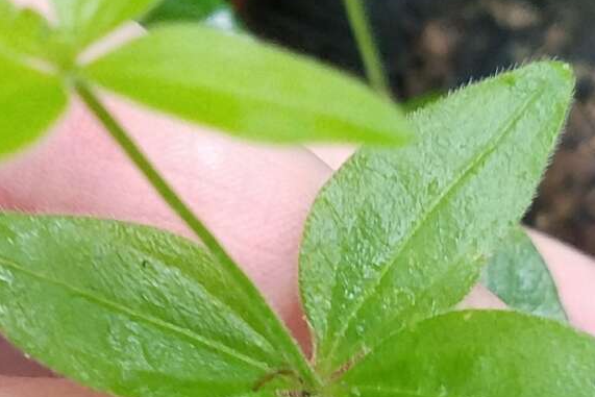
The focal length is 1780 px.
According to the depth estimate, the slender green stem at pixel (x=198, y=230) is 8.5 centimeters from the camera.
